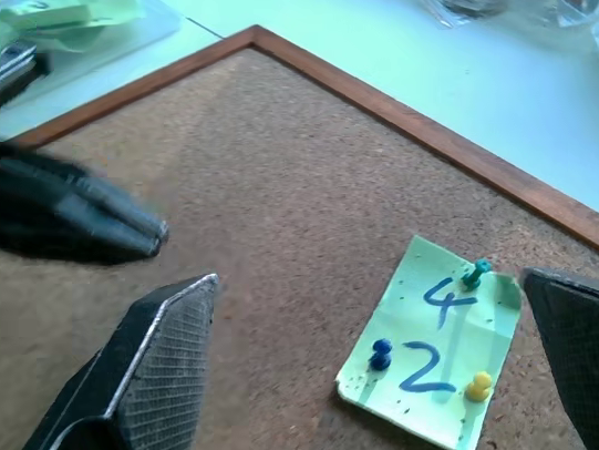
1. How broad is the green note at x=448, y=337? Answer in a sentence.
The estimated width of the green note at x=448, y=337 is 5.0 cm.
